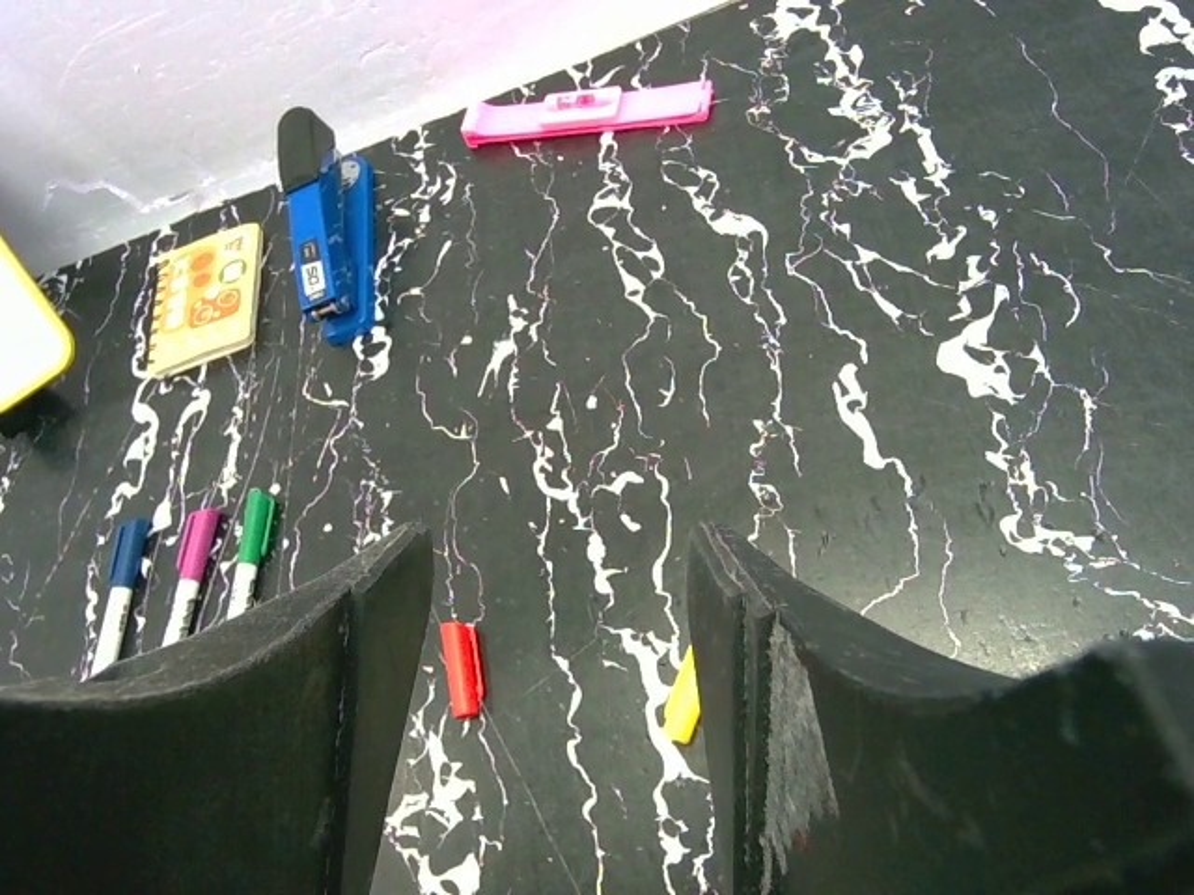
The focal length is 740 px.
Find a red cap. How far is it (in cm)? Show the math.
Position in the image: (461, 651)
Endpoints: (456, 621), (471, 716)
Apparent size = sqrt((471 - 456)^2 + (716 - 621)^2) = 96 px
Real size: about 4.2 cm
Distance = focal length * real size / apparent size = 740 * 4.2 / 96 = 32.4 cm
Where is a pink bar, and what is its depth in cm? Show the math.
Position in the image: (681, 103)
Endpoints: (461, 126), (711, 98)
Apparent size = sqrt((711 - 461)^2 + (126 - 98)^2) = 252 px
Real size: about 15.8 cm
Distance = focal length * real size / apparent size = 740 * 15.8 / 252 = 46.4 cm
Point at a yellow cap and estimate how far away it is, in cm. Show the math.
Position in the image: (681, 713)
Endpoints: (681, 664), (681, 743)
Apparent size = 743 - 664 = 79 px
Real size: about 2.9 cm
Distance = focal length * real size / apparent size = 740 * 2.9 / 79 = 27.2 cm
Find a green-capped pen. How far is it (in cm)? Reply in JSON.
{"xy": [258, 511], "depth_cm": 39.3}
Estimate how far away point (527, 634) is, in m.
0.326
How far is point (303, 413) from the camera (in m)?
0.426
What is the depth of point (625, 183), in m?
0.420
